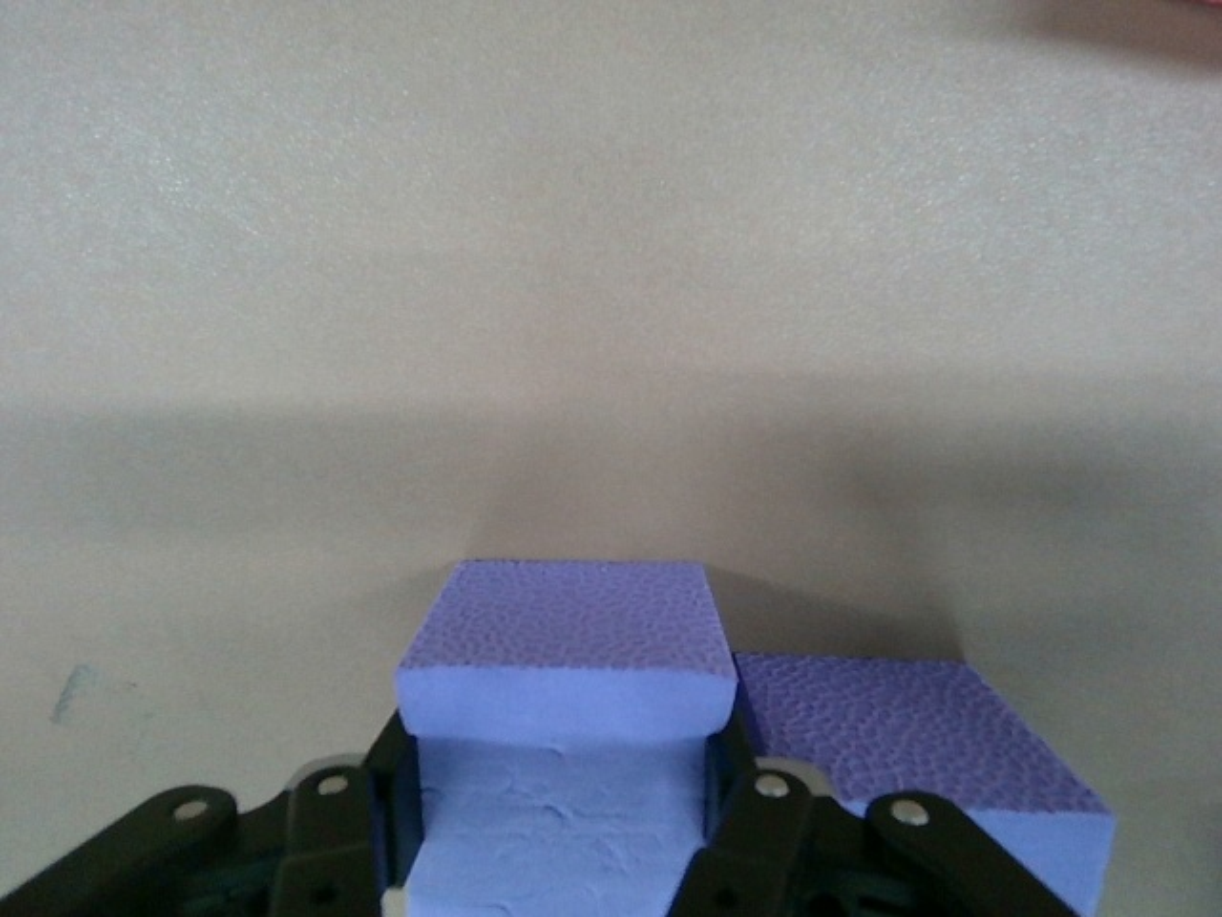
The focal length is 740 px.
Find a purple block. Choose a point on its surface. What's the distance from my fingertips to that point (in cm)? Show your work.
Where the fingertips would meet: pixel (570, 746), depth ≈ 16.4 cm
Purple block: pixel (531, 650), depth ≈ 13.5 cm
Forward = object depth - fingertip depth = 13.5 - 16.4 = -2.9 cm
Right of the fingertips ≈ -0.5 cm
Down from the fingertips ≈ -2.9 cm
Distance = √(forward² + right² + down²) = √((-2.9)² + (-0.5)² + (-2.9)²) = 4.1 cm
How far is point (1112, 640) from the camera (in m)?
0.19
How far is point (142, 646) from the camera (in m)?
0.19
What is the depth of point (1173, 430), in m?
0.17
